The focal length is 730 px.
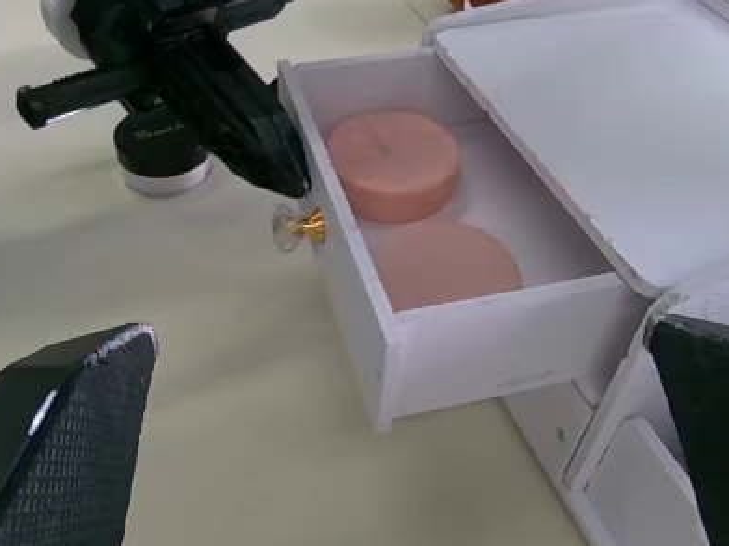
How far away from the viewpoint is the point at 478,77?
0.282m

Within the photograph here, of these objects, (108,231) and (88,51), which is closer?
(88,51)

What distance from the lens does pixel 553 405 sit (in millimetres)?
272

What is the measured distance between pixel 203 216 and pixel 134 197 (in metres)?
0.042

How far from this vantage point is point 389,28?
21.81 inches

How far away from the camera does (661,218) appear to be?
0.227m

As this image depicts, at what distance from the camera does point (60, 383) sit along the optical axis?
7.2 centimetres

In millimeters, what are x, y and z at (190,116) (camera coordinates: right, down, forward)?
(-66, -60, 276)

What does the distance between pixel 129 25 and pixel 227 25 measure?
4.0cm

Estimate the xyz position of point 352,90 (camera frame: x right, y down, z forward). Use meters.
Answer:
(-0.005, -0.076, 0.304)

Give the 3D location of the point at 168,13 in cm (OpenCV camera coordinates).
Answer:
(-7.2, -9.6, 26.8)

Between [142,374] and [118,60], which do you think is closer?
[142,374]

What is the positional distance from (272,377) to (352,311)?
9.4 cm

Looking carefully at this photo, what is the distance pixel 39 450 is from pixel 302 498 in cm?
22.6

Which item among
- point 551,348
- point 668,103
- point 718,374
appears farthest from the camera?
point 668,103

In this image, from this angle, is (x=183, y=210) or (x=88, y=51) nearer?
(x=88, y=51)

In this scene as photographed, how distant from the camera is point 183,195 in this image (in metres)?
0.403

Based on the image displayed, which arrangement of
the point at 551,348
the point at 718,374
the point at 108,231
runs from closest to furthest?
1. the point at 718,374
2. the point at 551,348
3. the point at 108,231

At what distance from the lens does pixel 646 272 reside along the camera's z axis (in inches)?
8.34

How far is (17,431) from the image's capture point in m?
0.065

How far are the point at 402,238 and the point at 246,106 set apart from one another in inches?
2.99

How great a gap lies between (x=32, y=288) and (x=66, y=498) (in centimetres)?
30.7

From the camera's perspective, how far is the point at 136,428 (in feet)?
0.310
